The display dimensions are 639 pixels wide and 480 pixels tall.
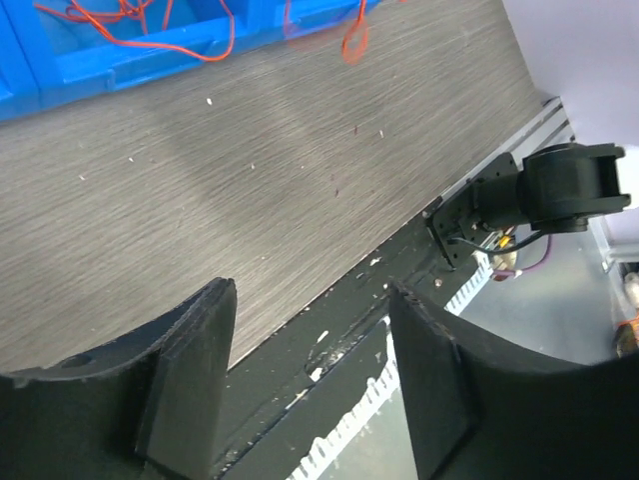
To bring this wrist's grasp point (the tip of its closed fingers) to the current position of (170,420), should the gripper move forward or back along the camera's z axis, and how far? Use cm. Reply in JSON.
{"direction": "back", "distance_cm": 6.7}

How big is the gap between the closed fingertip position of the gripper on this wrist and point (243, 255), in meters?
0.180

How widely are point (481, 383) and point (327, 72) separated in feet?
1.220

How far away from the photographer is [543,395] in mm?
50

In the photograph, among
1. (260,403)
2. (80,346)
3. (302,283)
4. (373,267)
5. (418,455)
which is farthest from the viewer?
(373,267)

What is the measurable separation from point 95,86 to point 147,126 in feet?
0.169

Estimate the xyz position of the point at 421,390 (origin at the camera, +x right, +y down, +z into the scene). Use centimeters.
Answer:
(2.7, 4.0, 10.5)

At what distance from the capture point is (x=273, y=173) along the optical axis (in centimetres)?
34.2

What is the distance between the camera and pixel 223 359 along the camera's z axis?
0.129m

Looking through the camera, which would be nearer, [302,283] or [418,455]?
[418,455]

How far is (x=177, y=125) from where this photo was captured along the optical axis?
0.300 m

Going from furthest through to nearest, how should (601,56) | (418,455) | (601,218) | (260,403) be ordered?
(601,218), (601,56), (260,403), (418,455)

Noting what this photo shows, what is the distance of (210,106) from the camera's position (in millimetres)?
316

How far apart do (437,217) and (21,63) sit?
37.9cm

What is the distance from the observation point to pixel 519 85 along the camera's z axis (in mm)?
584

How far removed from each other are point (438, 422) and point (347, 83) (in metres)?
0.369

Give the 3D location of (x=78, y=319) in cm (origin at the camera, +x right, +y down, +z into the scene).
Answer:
(-15.8, 5.0, 25.3)

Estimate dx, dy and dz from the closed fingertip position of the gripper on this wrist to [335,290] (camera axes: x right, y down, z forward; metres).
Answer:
(0.018, 0.027, 0.217)

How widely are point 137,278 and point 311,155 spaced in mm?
184

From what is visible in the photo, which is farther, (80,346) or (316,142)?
(316,142)

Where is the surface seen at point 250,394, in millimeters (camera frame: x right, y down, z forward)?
(-56, 121, 311)

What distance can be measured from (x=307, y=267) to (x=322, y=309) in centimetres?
4.1

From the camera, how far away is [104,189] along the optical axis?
268mm

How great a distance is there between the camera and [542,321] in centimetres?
54.7

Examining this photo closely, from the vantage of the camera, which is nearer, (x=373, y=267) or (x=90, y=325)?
(x=90, y=325)

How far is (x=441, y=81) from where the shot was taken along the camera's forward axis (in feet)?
1.584

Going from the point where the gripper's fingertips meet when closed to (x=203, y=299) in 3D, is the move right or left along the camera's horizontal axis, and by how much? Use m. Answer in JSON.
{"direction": "left", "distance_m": 0.032}
